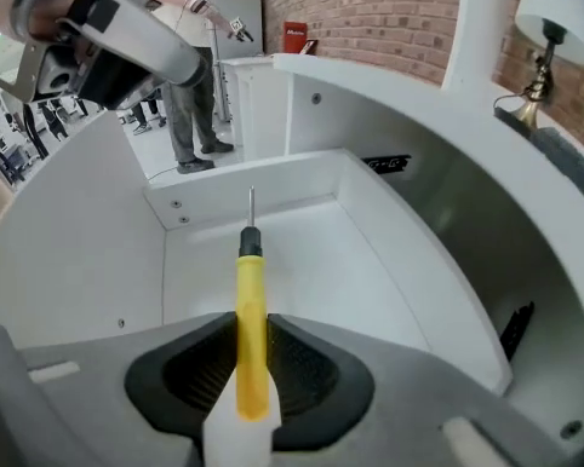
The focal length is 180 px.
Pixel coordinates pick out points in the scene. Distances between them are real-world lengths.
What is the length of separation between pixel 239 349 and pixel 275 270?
13.3 centimetres

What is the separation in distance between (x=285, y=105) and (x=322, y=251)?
72.0 centimetres

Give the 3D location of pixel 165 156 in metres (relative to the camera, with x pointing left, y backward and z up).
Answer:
(1.094, -1.286, 0.687)

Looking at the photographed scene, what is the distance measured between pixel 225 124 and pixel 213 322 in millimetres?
2176

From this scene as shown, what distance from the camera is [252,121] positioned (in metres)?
0.704

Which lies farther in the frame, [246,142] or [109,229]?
[246,142]

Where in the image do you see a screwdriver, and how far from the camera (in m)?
[251, 330], 0.103 m

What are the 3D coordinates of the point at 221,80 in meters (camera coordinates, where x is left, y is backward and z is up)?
(0.559, -1.208, 1.337)

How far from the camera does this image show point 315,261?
0.244 metres

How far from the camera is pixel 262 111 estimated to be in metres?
0.679

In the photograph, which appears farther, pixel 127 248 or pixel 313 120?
pixel 313 120

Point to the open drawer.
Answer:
(358,270)

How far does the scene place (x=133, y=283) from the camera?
13.4cm

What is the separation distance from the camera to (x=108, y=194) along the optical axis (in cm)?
11.2

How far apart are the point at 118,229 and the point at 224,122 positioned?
2.126 m

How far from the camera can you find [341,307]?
0.212m

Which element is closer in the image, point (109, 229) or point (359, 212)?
point (109, 229)

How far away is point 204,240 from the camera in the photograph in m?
0.238

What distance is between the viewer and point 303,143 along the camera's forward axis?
0.258 meters
